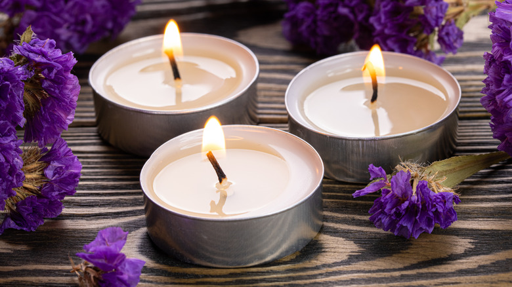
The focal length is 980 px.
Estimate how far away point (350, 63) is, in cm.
26.0
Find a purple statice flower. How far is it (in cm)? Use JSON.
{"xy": [48, 90], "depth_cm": 20.9}
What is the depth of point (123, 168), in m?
0.242
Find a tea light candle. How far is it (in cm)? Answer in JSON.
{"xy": [239, 208], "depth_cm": 20.8}
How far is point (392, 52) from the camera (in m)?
0.265
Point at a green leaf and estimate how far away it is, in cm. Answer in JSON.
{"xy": [463, 166], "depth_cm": 22.3}
